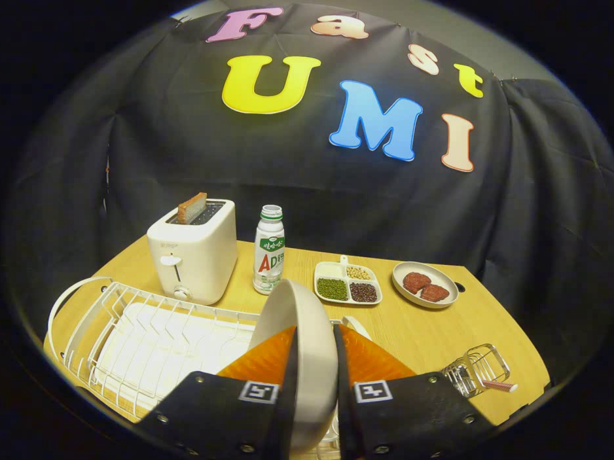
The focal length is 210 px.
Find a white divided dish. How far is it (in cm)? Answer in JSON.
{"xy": [347, 282], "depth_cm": 48.7}
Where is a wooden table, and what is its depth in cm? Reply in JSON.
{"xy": [419, 333], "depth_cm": 36.4}
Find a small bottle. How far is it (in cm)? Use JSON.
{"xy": [270, 249], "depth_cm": 35.2}
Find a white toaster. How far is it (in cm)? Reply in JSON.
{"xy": [194, 252], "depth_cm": 27.8}
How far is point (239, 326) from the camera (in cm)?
31.2
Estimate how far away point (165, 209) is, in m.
0.605
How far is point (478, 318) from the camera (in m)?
0.403
